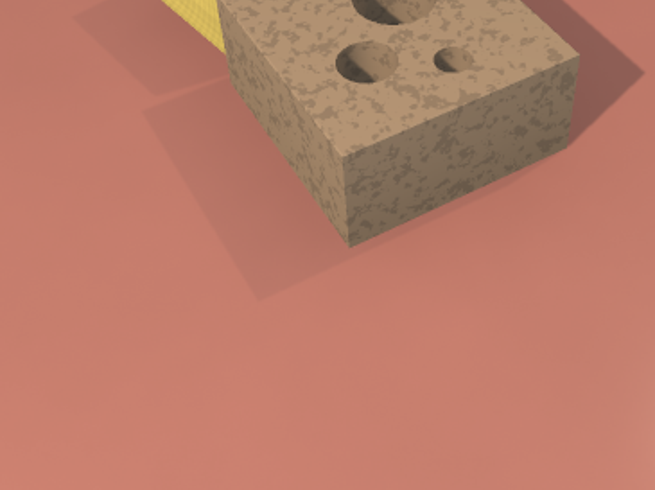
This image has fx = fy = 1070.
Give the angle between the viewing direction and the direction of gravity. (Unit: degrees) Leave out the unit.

39

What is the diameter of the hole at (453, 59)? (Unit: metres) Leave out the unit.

0.012

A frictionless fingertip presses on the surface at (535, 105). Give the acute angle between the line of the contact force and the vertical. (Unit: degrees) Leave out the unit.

90

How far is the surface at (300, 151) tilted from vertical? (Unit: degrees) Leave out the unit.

0

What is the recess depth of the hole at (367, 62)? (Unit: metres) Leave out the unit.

0.014

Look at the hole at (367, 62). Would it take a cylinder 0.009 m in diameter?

yes

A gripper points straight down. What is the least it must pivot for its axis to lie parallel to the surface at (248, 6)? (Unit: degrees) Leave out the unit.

90

